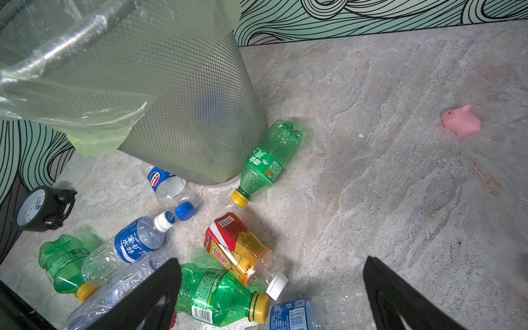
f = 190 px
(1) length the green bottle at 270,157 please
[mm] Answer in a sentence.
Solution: The length of the green bottle at 270,157 is about 163 mm.
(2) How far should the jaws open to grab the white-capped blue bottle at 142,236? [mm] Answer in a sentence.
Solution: The width of the white-capped blue bottle at 142,236 is 53 mm.
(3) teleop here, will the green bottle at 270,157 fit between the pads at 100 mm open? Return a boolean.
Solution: True
